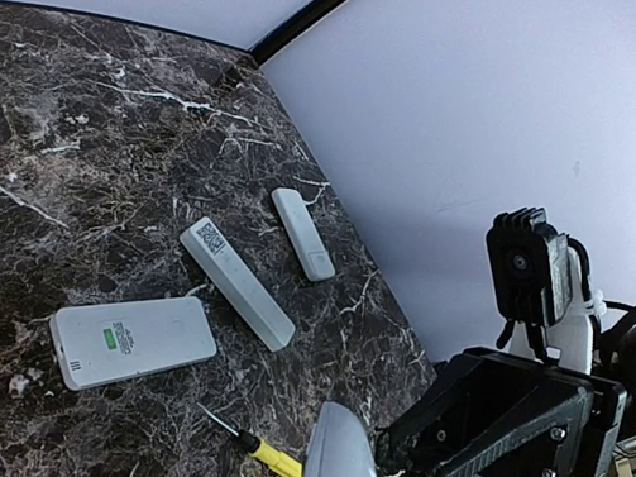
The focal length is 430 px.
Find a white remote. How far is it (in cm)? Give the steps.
Pixel: (296, 220)
Opposite edges: (282, 188), (323, 278)
Size in pixels = √((323 - 282)² + (278 - 188)²) = 99 px
Actual size ≈ 13.2 cm
Distance from the camera = focal length · actual size / size in pixels = 430 · 13.2 / 99 = 57.3 cm
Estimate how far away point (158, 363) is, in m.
0.299
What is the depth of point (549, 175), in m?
0.663
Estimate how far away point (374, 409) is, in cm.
55.4
